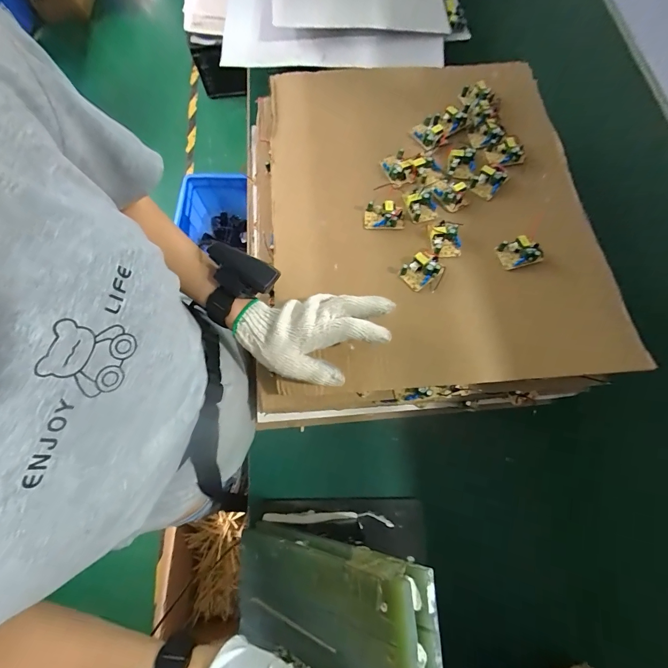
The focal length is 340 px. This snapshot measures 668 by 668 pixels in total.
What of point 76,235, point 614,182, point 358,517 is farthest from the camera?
point 614,182

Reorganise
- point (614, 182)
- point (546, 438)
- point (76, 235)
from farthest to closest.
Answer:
point (614, 182) > point (546, 438) > point (76, 235)

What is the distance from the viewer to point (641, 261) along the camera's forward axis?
0.766 m

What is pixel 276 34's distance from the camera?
0.635 m

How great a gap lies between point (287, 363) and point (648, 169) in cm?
75.4

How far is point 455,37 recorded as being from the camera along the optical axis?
2.182 feet

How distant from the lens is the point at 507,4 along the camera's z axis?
0.594 meters

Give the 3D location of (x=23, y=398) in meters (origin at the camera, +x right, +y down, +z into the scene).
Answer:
(-0.156, 0.033, 0.163)

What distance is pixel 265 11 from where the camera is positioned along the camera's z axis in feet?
2.133

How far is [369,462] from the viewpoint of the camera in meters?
0.579

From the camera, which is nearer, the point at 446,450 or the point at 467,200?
the point at 467,200

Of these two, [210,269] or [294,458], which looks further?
[294,458]

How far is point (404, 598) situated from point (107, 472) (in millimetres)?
217

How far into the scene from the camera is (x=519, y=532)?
0.525m

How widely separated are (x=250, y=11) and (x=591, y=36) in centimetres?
65.4

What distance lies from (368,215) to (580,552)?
55.6 centimetres

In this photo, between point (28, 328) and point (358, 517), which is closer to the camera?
point (28, 328)

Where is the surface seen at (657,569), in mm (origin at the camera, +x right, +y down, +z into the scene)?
(416, 305, 452)

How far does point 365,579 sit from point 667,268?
90.5 cm

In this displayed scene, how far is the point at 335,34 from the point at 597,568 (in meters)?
0.940

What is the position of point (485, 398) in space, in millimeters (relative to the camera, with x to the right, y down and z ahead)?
(187, 80, 427)

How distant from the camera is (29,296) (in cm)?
15.9

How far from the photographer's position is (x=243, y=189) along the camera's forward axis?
117.9 cm
